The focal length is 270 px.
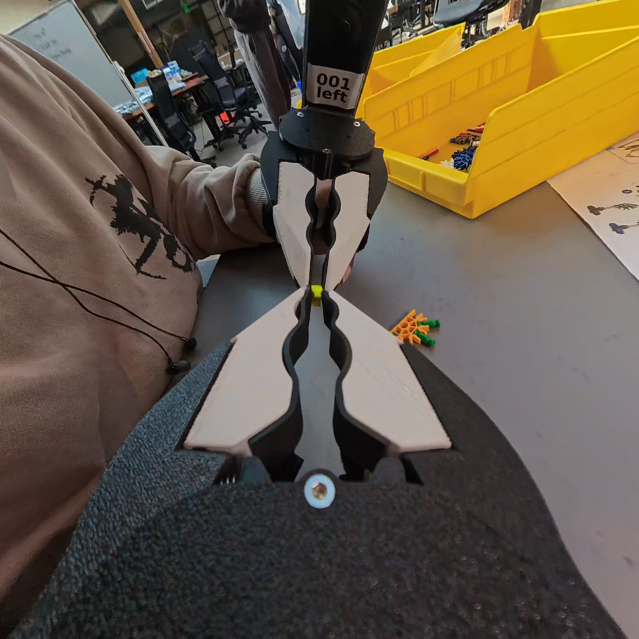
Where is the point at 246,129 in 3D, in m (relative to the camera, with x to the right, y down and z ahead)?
(-1.030, -2.693, 3.796)

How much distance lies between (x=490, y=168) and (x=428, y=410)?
0.276 m

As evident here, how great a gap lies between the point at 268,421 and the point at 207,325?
272 millimetres

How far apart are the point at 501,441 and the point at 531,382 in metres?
0.142

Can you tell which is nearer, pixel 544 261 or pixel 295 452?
pixel 295 452

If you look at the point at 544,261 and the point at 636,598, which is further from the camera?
the point at 544,261

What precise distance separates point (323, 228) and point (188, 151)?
433.9 centimetres

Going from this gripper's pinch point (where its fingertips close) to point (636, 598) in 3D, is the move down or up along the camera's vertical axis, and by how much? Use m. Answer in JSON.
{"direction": "down", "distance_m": 0.128}

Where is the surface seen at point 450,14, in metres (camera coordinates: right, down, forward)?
(1.269, -2.952, 2.592)

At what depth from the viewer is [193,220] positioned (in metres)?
0.365

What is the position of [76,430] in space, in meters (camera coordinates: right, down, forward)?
(-0.178, 0.081, 0.196)

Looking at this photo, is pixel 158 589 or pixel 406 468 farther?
pixel 406 468

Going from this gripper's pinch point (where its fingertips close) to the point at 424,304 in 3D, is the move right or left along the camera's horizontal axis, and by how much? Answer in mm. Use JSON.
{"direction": "right", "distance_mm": 93}

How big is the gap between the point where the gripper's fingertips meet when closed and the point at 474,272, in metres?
0.171

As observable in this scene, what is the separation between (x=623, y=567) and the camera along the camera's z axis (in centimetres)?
11.5

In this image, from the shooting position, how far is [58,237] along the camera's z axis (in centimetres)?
21.7

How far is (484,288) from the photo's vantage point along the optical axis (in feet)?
0.755

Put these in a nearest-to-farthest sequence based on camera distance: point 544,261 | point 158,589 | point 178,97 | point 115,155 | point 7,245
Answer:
point 158,589 → point 7,245 → point 544,261 → point 115,155 → point 178,97

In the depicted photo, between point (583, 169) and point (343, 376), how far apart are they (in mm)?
391

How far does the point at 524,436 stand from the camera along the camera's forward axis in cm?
15.5

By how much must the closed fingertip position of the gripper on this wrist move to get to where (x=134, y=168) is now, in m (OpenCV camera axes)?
(-0.227, -0.171, 0.177)

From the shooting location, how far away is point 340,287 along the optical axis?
0.938 ft

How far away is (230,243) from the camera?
1.239 ft

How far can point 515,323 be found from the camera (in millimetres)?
201

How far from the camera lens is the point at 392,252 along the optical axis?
0.975 feet

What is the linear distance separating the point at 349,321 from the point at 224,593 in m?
0.084

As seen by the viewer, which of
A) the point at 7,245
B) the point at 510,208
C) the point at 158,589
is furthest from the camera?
the point at 510,208
